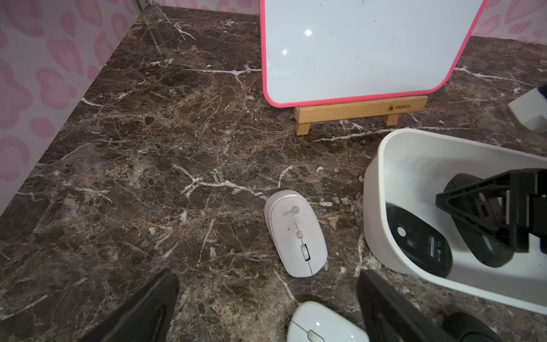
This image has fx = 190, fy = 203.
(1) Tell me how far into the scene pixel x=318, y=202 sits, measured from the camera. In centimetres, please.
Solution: 26 cm
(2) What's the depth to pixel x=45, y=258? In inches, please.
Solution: 9 in
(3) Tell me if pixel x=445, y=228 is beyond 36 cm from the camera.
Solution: No
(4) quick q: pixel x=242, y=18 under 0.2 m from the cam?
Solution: No
